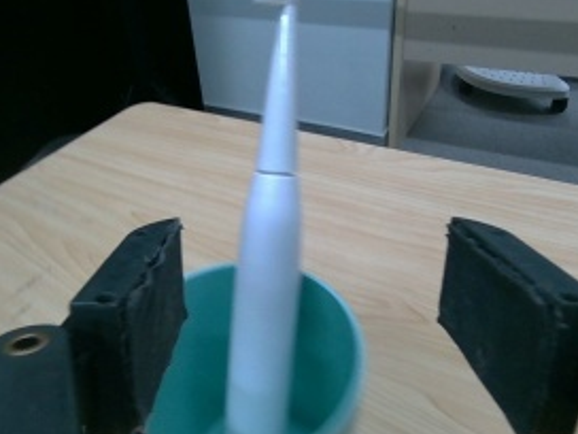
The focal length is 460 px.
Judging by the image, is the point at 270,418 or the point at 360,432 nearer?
the point at 270,418

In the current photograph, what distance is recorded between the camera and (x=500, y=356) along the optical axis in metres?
0.080

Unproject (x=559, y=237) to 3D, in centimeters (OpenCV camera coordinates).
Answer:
(19.5, 1.5, 33.7)

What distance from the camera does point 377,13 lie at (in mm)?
1332

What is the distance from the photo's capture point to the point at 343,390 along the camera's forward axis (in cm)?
18.2

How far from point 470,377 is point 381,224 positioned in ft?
0.453

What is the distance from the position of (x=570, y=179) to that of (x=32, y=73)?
156.0 cm

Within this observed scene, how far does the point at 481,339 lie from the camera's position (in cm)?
8.6

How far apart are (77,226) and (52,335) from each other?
0.350 m

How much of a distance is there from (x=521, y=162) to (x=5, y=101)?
4.975 feet

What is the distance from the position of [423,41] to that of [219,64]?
673mm

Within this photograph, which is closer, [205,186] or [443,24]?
[205,186]

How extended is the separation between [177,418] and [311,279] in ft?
0.299

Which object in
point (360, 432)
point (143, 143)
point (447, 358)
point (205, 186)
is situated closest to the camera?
point (360, 432)

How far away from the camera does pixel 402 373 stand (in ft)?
0.844

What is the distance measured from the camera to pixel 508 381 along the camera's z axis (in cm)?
7.7

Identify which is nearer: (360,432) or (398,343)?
(360,432)

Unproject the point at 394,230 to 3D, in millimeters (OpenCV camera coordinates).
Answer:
(80, 11, 354)

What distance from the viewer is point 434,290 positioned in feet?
0.996

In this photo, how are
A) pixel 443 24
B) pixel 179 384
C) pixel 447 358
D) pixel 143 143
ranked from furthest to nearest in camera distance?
1. pixel 443 24
2. pixel 143 143
3. pixel 447 358
4. pixel 179 384

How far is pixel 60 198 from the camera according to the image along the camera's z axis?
41.8cm

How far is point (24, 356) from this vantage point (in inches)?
2.40

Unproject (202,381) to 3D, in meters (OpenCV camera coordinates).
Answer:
(-0.041, 0.078, 0.216)
